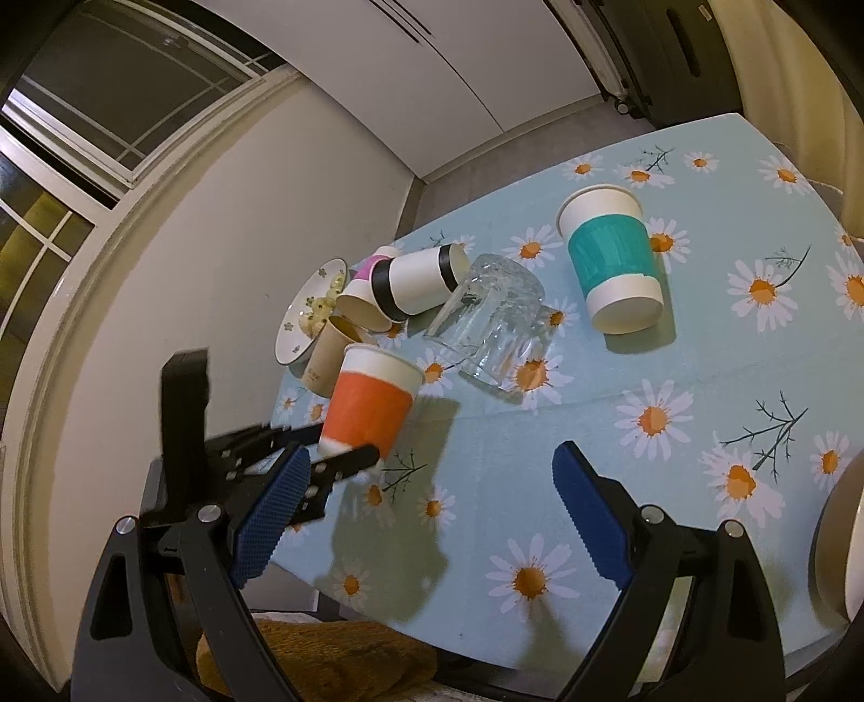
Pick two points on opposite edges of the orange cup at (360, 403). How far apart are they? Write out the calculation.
Real size: about 6.0 cm
Opposite edges: (331, 394), (406, 417)
Apparent size = sqrt((406 - 331)^2 + (417 - 394)^2) = 78 px
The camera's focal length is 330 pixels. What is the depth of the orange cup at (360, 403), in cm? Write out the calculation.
Distance from the camera = focal length * real size / apparent size = 330 * 6.0 / 78 = 25.4 cm
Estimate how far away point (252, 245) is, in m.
0.82
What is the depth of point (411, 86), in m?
1.06
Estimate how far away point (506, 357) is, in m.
0.28
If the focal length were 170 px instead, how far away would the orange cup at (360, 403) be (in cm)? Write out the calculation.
Distance from the camera = focal length * real size / apparent size = 170 * 6.0 / 78 = 13.1 cm
